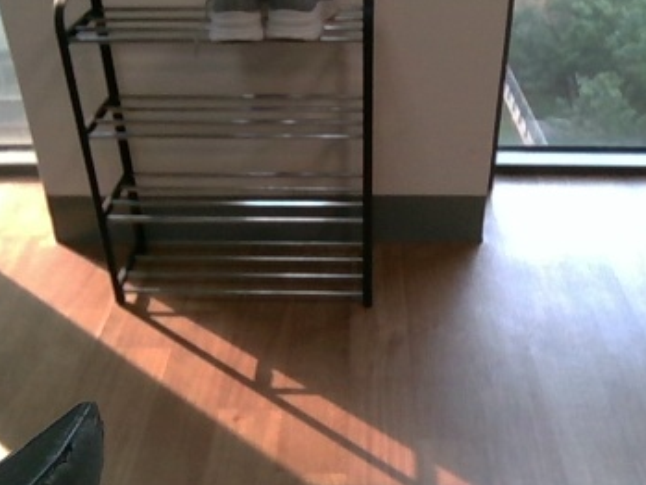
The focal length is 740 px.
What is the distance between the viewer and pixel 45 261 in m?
1.453

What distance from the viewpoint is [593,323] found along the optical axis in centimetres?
125.6

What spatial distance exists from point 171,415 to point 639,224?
1050mm

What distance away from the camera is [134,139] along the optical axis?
4.692ft

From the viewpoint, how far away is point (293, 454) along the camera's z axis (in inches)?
39.97

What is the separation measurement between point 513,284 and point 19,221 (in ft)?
3.401

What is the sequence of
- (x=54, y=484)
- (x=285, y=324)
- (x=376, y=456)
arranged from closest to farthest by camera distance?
1. (x=54, y=484)
2. (x=376, y=456)
3. (x=285, y=324)

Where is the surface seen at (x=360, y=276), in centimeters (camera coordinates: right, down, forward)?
(7.1, 6.5, 139.3)

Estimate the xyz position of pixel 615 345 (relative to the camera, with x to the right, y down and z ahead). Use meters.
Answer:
(0.486, 0.171, 1.201)

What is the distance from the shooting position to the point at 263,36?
1169 millimetres

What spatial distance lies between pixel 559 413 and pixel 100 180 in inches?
37.91

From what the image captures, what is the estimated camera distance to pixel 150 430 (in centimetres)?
106.2

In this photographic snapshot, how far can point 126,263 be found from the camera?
144.4 cm

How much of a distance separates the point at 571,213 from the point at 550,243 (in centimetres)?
14.7

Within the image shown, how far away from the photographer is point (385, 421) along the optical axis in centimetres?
106.6

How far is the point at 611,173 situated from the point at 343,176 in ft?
2.388

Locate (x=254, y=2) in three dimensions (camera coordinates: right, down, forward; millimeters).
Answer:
(-103, -363, 1131)

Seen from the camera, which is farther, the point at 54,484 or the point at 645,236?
the point at 645,236

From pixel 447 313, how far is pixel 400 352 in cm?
13.7

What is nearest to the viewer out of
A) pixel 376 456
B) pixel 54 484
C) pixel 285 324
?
pixel 54 484

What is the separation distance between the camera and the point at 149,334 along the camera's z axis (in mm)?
1250

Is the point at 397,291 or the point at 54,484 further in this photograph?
the point at 397,291
